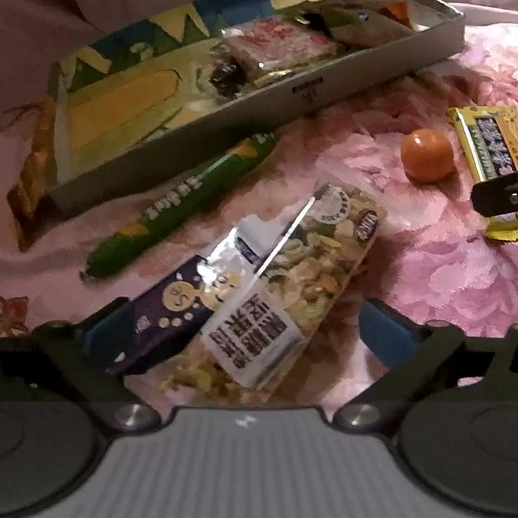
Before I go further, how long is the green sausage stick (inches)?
5.7
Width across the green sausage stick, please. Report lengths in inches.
0.8
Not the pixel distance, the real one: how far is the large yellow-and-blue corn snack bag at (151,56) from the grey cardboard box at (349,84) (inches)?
9.1
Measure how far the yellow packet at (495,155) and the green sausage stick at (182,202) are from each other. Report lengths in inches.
7.7
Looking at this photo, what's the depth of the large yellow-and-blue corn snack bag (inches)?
15.3
